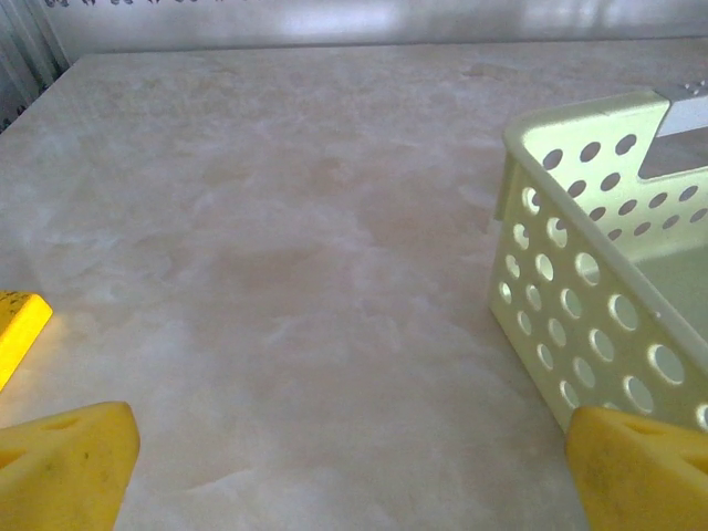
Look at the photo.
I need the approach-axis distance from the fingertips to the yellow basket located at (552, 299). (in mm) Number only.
52

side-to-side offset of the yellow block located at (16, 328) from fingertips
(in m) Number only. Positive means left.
0.141

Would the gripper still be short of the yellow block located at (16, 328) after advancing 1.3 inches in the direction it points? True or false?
True

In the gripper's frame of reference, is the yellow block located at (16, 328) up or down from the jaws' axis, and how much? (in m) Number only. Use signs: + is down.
0.030

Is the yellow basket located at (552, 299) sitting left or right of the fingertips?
right

